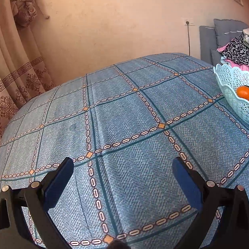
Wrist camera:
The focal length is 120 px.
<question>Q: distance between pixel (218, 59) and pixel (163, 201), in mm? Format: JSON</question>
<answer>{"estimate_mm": 1601}</answer>
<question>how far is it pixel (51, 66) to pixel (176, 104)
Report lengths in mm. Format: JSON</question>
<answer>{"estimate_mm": 1164}</answer>
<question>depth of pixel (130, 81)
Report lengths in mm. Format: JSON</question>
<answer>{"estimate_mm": 335}</answer>
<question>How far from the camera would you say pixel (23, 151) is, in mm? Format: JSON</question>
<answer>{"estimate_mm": 213}</answer>
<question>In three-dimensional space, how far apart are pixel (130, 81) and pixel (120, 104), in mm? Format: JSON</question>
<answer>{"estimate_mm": 109}</answer>
